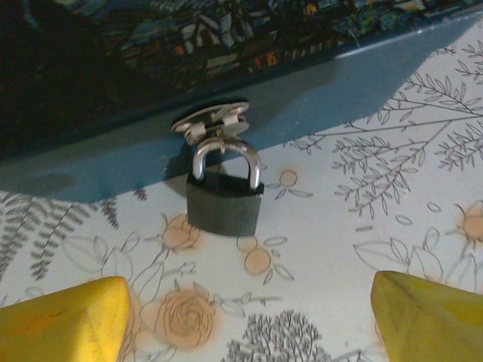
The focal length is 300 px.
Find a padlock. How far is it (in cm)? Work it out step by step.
Location: (223, 201)
Edge pixels: (187, 178), (262, 193)
Apparent size = sqrt((262 - 187)**2 + (193 - 178)**2) = 76 px
Physical size ~ 3.1 cm
Depth = focal length * physical size / apparent size = 300 * 3.1 / 76 = 12.2 cm
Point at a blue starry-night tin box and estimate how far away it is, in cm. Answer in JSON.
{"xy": [101, 75], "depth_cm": 7.7}
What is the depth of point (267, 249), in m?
0.139
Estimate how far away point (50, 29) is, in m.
0.080
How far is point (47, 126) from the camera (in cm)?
7.5
